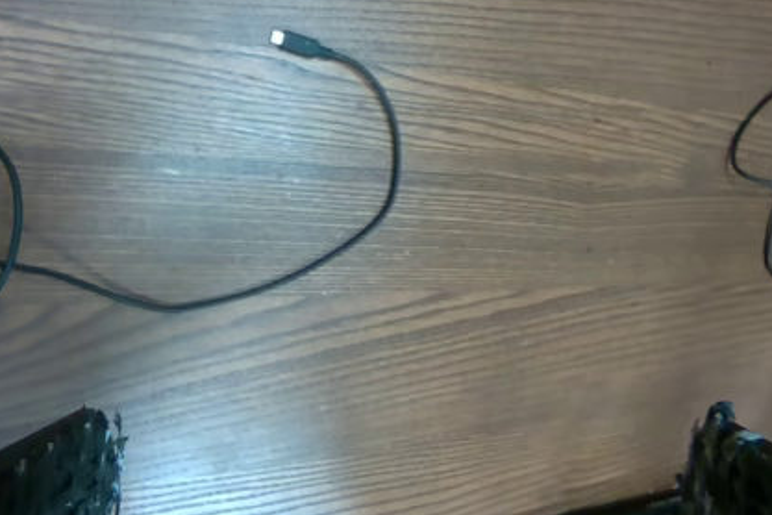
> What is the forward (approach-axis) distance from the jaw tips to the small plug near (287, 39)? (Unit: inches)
13.3 in.
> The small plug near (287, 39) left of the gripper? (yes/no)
Yes.
